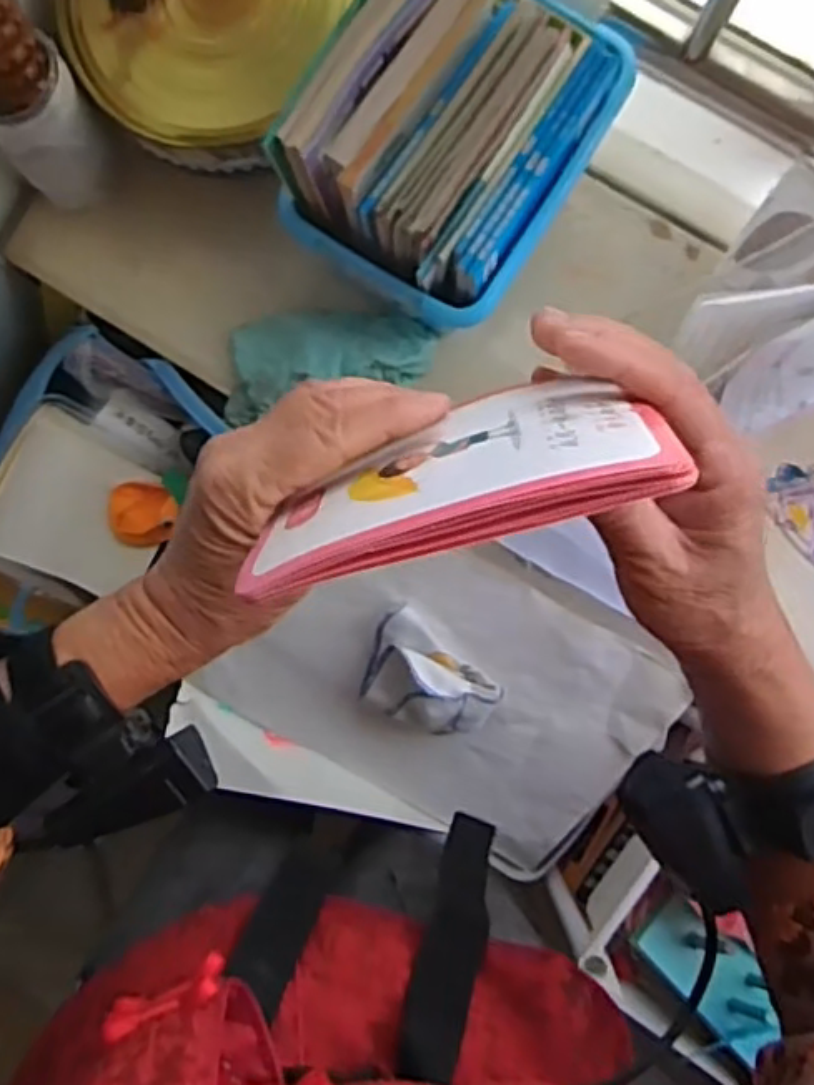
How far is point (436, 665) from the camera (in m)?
0.652
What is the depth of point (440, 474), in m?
0.322
